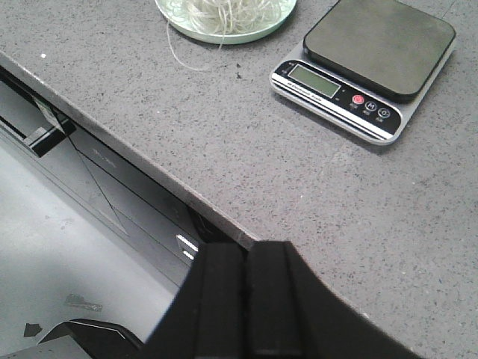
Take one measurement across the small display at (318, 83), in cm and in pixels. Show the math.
Actual size ≈ 5.3 cm
Edge pixels: (292, 70), (336, 92)
Apparent size = √((336 − 292)² + (92 − 70)²) = 49 px
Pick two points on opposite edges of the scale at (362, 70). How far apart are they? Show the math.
Actual size ≈ 14.0 cm
Edge pixels: (311, 29), (425, 93)
Apparent size = √((425 − 311)² + (93 − 29)²) = 131 px
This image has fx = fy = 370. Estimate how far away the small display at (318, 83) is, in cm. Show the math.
Depth = focal length × actual size / apparent size = 370 × 5.3 / 49 = 40.0 cm
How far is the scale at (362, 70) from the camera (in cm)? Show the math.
Depth = focal length × actual size / apparent size = 370 × 14.0 / 131 = 39.5 cm
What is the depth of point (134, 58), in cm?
43.6
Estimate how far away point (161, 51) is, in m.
0.444
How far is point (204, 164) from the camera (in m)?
0.363
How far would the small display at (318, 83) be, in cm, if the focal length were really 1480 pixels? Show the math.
Depth = focal length × actual size / apparent size = 1480 × 5.3 / 49 = 160.1 cm
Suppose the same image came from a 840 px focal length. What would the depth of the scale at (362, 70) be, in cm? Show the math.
Depth = focal length × actual size / apparent size = 840 × 14.0 / 131 = 89.8 cm
